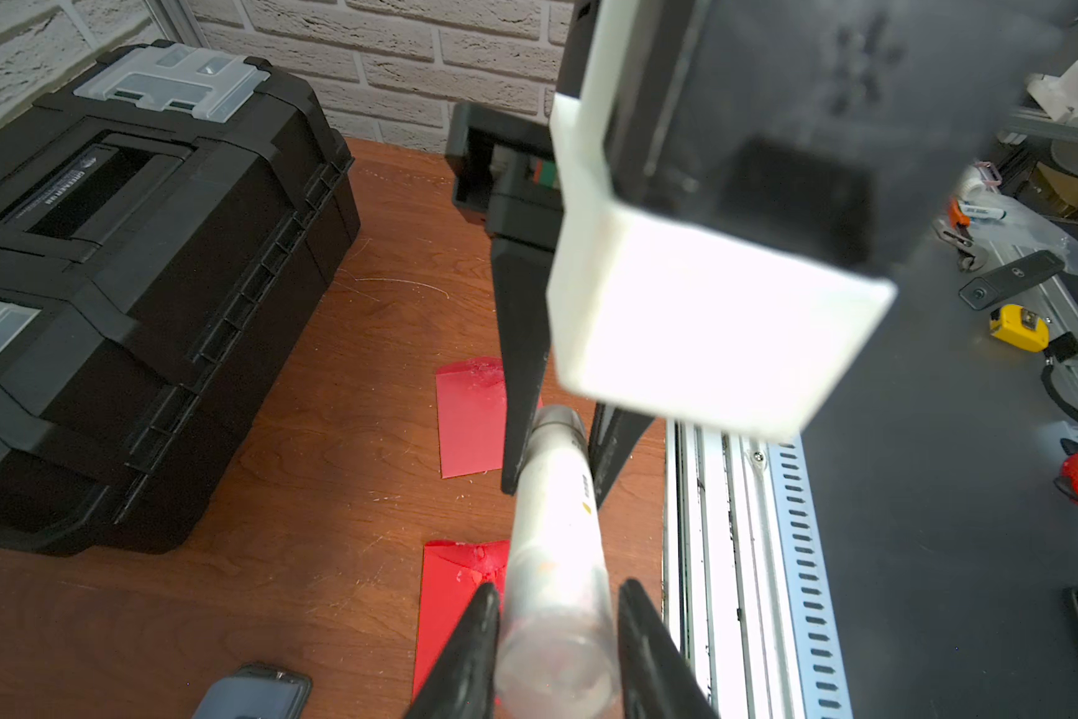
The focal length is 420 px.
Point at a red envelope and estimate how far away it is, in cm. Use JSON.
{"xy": [470, 383], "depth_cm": 45.7}
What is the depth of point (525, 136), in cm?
12.3
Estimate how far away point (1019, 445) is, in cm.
46.4
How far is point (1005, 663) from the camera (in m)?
0.359
